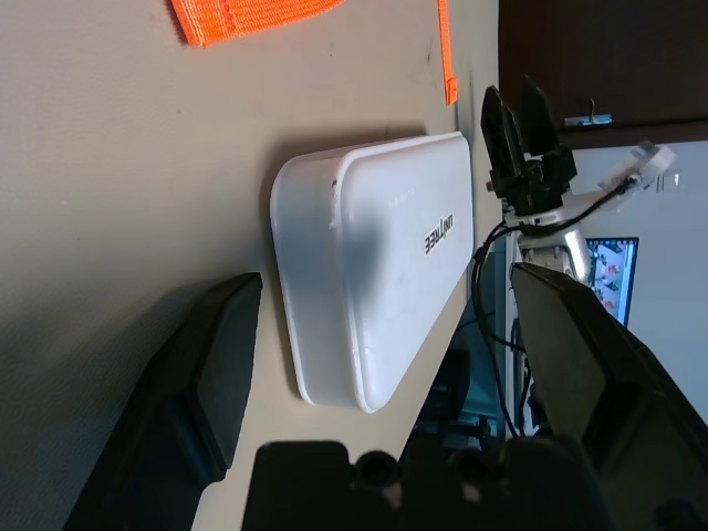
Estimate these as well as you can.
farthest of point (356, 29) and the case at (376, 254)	Point (356, 29)
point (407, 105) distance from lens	0.259 metres
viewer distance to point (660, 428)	0.068 metres
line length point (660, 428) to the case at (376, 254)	0.090 metres
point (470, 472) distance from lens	0.065 metres
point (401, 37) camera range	0.242 metres
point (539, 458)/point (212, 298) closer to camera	Point (539, 458)
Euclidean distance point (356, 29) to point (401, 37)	0.066 metres
